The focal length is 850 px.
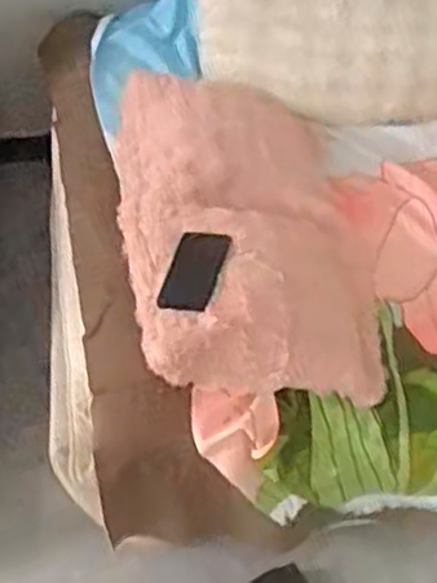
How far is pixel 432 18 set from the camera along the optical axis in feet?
5.41

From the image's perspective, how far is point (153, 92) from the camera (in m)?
1.64

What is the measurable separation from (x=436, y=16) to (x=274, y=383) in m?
0.82

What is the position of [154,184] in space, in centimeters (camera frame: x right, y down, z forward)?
(-11.6, -19.6, 155.7)

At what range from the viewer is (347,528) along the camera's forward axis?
1.64m

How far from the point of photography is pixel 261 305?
1308 millimetres

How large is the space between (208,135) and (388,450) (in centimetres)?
64.4

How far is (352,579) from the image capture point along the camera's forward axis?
1.59 meters

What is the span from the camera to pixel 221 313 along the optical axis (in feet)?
4.25

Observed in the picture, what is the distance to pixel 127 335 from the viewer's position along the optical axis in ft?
4.61

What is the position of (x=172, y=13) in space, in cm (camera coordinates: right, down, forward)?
(-9.8, -60.0, 183.3)

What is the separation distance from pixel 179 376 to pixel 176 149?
484mm

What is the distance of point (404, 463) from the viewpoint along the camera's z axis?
1429 millimetres

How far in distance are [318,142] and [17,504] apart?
38.39 inches

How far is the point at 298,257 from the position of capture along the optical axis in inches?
56.56

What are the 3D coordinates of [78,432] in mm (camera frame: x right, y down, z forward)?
(-217, 219, 1323)

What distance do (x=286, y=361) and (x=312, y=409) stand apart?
0.342 feet

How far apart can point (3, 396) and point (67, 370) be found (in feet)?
1.53
